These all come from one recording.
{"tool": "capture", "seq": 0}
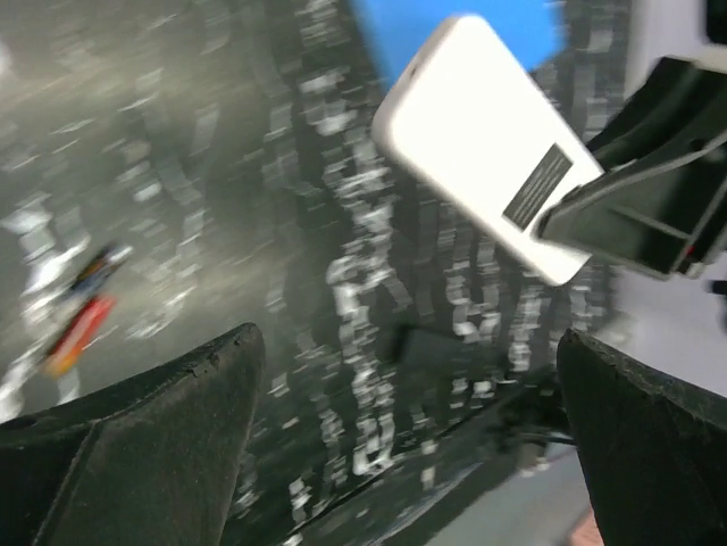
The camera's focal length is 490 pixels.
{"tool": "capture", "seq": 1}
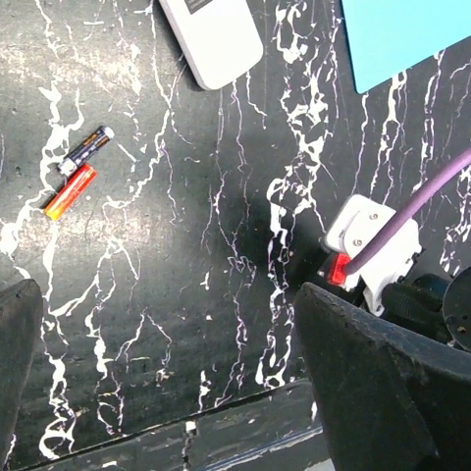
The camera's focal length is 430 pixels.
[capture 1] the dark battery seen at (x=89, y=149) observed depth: 27.7 cm
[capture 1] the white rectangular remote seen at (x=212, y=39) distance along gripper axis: 20.2 cm
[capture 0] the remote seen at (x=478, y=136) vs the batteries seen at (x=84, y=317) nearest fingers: the remote
